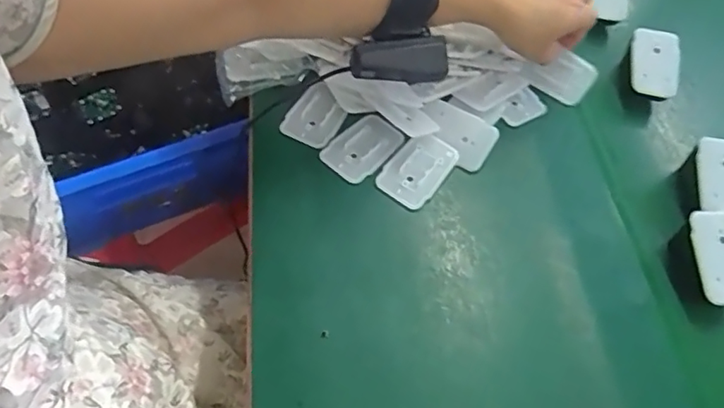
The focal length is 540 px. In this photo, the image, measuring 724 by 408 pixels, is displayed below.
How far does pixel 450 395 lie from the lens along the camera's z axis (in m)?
0.356

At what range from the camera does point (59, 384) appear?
270 mm

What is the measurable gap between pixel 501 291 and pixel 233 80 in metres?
0.288

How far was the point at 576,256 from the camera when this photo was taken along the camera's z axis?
0.417 meters

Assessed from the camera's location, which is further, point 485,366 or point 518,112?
point 518,112

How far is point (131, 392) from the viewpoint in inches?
14.58

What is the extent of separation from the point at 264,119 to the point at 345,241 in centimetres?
13.2

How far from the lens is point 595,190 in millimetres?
450

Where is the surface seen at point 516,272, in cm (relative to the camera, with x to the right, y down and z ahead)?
(11.6, 5.1, 40.5)

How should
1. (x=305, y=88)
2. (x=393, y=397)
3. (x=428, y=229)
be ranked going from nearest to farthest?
1. (x=393, y=397)
2. (x=428, y=229)
3. (x=305, y=88)

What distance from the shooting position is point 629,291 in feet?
1.317

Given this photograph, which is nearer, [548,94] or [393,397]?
[393,397]

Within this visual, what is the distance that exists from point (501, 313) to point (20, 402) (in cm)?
29.2

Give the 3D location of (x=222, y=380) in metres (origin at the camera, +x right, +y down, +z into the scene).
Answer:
(-0.119, 0.150, 0.459)

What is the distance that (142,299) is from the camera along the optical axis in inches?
18.49

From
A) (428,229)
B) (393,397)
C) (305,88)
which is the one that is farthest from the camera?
(305,88)

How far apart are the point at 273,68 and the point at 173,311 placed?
0.229 metres

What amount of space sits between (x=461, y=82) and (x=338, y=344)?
251 mm

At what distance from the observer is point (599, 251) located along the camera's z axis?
41.9cm

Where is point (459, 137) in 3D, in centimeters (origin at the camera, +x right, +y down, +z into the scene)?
(8.2, -5.6, 45.4)

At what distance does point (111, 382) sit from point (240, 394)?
0.403 feet

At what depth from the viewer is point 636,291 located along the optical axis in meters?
0.403

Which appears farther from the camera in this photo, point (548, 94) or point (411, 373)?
point (548, 94)
